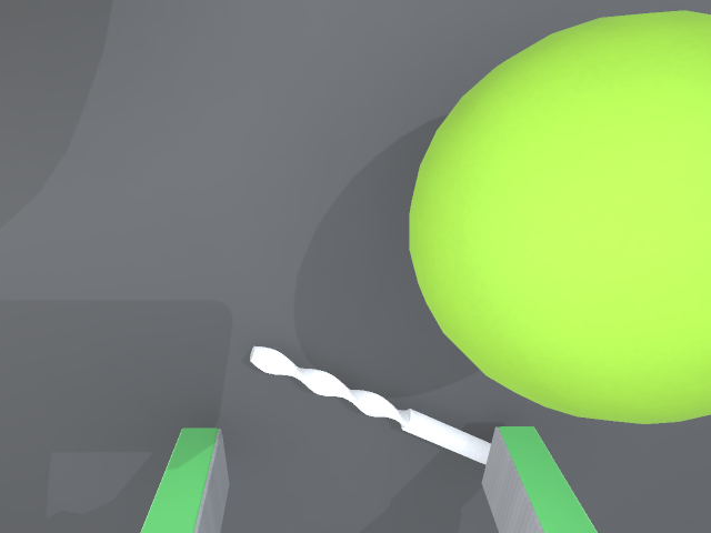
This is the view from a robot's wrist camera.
farther from camera: the ball at column 619, row 219 or the point at column 20, row 221? Answer: Of the ball at column 619, row 219 and the point at column 20, row 221, the more distant from the viewpoint is the point at column 20, row 221.
Taking 200mm as the threshold, is the point at column 72, row 16 beyond it from the camera? Answer: No.
Camera-wise, the point at column 46, row 440 or the point at column 304, row 522, which is closer? Answer: Looking at the point at column 46, row 440 and the point at column 304, row 522, what sits nearer the lens is the point at column 46, row 440.
Distance of the point at column 46, row 440 relative to the ball at column 619, row 219? Answer: The distance separating the ball at column 619, row 219 and the point at column 46, row 440 is roughly 142mm.
What's the distance to the point at column 252, row 122 from the camera position? Answer: The photo places the point at column 252, row 122 at a depth of 90mm.
What's the z-distance of the point at column 56, row 494 from the camera? Answer: The camera sees the point at column 56, row 494 at a depth of 130mm.
Range to the point at column 210, row 21? Answer: The point at column 210, row 21 has a depth from the camera of 82mm.
